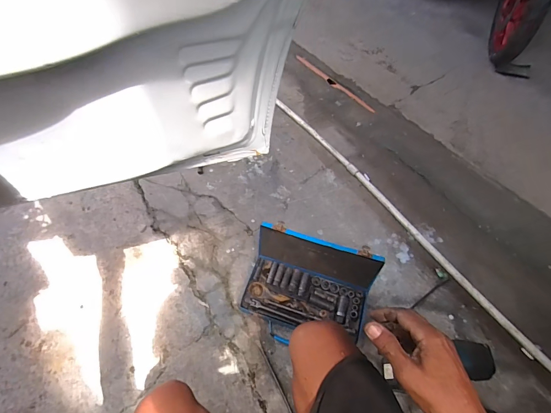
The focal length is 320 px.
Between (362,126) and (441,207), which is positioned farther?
(362,126)

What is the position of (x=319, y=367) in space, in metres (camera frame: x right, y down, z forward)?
(0.067, 0.247, 0.492)

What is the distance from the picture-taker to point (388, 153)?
1143 millimetres

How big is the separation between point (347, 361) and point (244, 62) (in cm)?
44.4

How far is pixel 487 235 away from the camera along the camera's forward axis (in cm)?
95.3

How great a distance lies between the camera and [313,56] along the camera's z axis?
1.44m

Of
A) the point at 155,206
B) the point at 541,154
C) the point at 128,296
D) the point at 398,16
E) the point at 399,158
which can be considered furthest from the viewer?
the point at 398,16

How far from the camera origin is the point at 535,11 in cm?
107.1

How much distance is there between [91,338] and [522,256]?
1186 mm

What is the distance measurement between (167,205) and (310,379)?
0.70m

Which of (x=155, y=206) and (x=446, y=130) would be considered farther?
(x=446, y=130)

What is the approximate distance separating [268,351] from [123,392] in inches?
13.35

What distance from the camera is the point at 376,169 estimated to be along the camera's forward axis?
3.649 ft

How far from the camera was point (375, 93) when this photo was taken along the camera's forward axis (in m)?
1.32

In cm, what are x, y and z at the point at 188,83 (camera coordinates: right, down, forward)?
(-8.3, -11.8, 30.5)

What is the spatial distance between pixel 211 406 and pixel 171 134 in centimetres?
64.5

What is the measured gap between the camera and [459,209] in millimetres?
1031

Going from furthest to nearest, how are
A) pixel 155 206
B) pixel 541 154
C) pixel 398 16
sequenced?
pixel 398 16 > pixel 541 154 > pixel 155 206

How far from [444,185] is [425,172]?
73mm

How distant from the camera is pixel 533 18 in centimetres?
108.5

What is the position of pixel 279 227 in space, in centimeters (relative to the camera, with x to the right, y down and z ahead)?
(1.0, 4.9, 75.9)

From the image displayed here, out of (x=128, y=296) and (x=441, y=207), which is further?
(x=441, y=207)

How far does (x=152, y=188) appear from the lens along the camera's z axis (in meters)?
1.04
